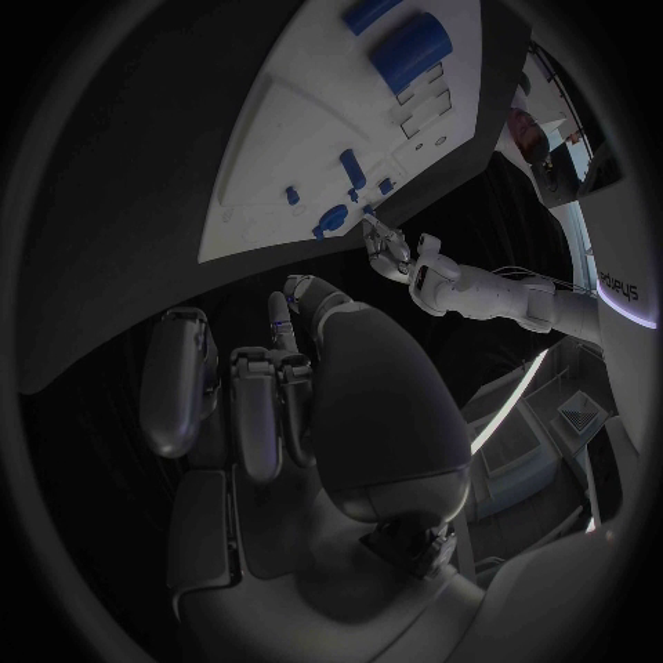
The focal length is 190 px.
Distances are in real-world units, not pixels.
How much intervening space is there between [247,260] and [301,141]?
0.767ft

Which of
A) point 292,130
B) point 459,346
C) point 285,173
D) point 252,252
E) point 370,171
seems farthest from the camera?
point 459,346

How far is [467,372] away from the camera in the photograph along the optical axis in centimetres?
95.1

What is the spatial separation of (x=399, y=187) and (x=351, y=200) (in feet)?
0.435

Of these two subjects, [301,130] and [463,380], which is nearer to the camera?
[301,130]

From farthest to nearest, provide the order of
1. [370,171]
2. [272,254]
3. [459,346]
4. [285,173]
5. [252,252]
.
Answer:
[459,346], [272,254], [252,252], [370,171], [285,173]

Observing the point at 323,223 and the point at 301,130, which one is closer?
the point at 301,130

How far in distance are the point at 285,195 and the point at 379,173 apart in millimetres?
170

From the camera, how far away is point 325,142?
0.145 meters

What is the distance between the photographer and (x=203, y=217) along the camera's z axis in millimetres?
167

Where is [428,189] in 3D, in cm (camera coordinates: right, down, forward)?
(31.1, -34.8, 45.8)

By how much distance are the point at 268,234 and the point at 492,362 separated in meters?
1.407

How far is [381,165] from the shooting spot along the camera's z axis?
0.239 metres

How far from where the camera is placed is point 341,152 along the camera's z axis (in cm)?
16.8

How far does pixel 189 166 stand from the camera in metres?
0.106

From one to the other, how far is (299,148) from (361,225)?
404 mm

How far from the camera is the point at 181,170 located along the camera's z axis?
0.103 meters

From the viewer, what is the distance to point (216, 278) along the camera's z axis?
0.994 feet

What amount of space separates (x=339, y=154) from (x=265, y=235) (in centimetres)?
15.9

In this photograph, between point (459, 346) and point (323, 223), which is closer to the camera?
point (323, 223)

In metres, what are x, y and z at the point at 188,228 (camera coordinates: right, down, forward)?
(-0.159, -0.093, 0.163)

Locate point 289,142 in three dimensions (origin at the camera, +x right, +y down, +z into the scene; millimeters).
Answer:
(-33, -130, 127)

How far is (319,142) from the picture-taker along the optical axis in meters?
0.143
